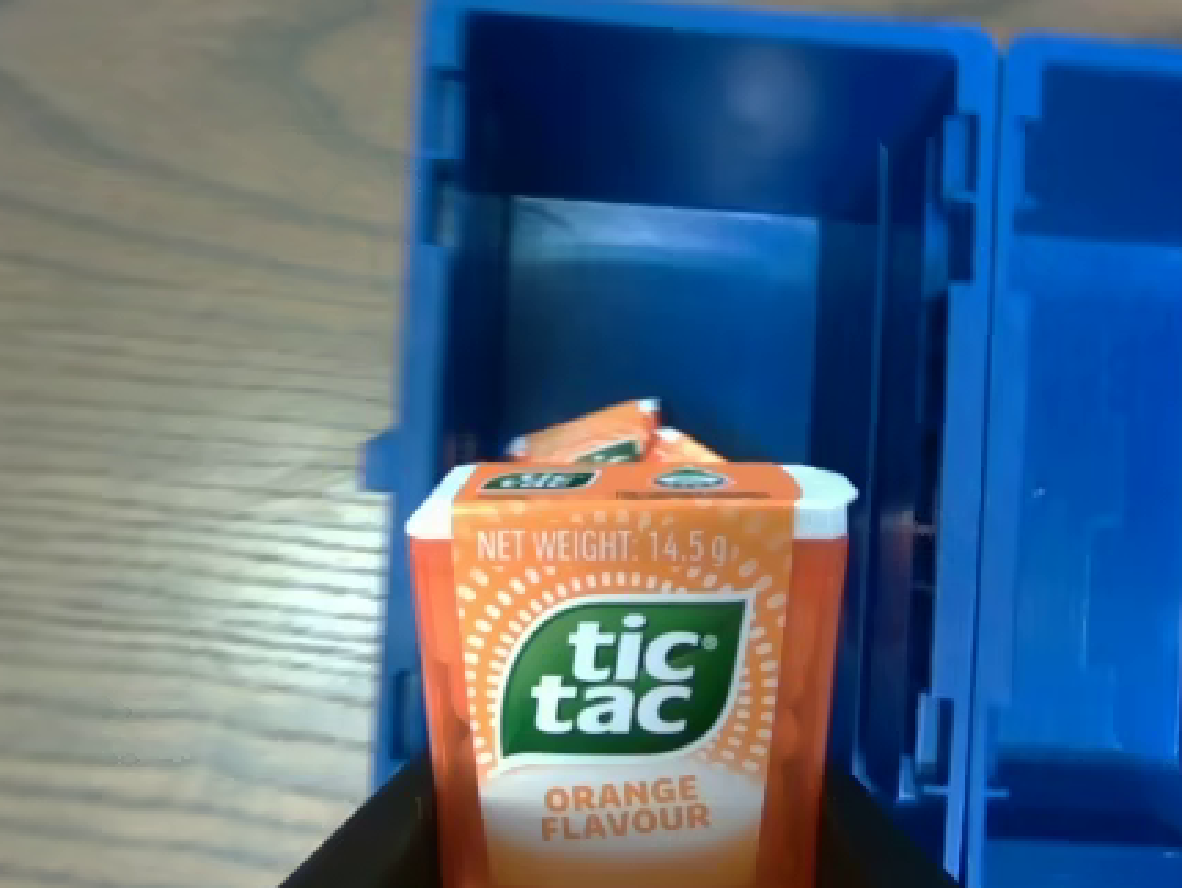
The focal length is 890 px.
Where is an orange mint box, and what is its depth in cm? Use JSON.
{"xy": [625, 584], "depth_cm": 7.4}
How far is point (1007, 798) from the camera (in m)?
0.224
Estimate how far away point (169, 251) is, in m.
0.227
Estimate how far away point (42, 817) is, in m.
0.218
